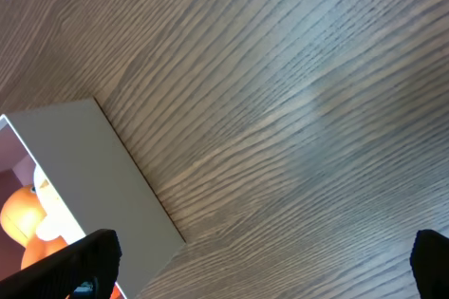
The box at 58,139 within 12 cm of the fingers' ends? no
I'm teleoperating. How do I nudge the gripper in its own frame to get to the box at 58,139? left 18.1 cm, down 4.5 cm, forward 17.2 cm
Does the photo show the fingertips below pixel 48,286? no
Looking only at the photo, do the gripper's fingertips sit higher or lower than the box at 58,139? lower
